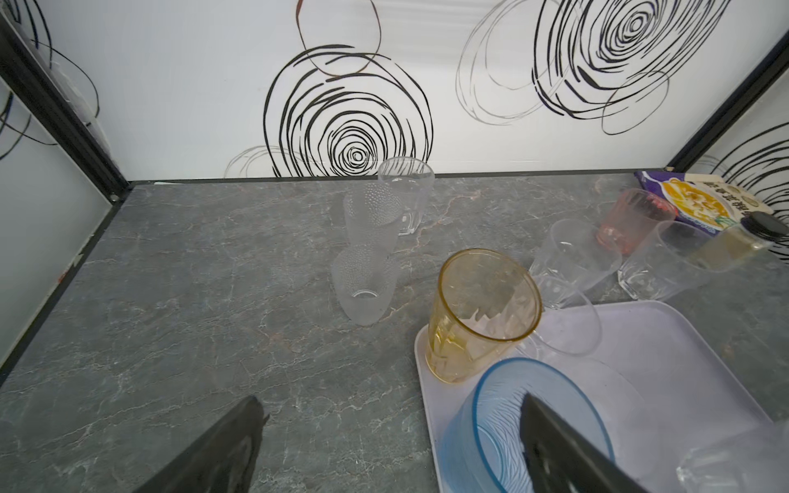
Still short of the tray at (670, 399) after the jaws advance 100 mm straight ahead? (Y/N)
Y

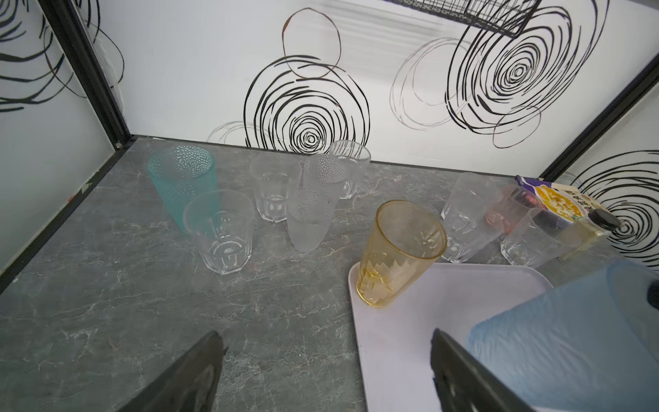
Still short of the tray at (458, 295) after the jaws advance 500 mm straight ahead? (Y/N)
N

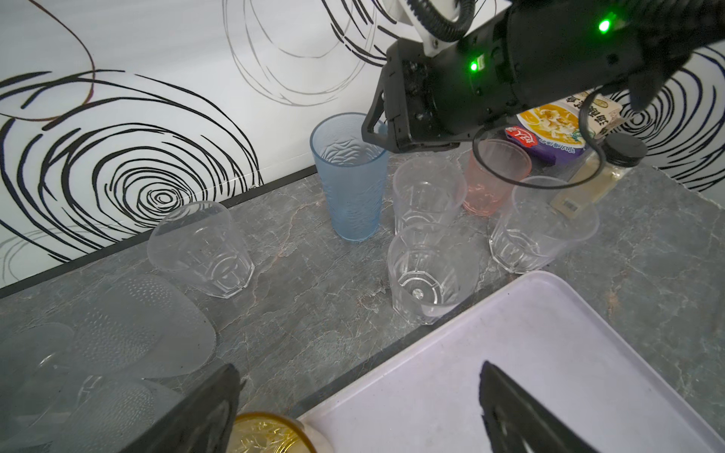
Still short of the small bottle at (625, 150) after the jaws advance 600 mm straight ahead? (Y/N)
N

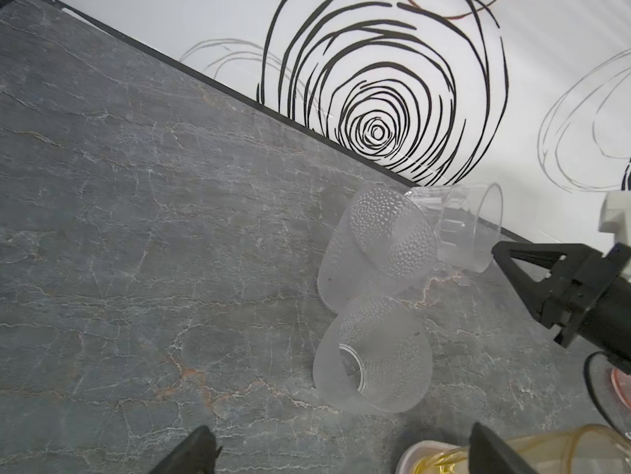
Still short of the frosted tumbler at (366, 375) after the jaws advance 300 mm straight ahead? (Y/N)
N

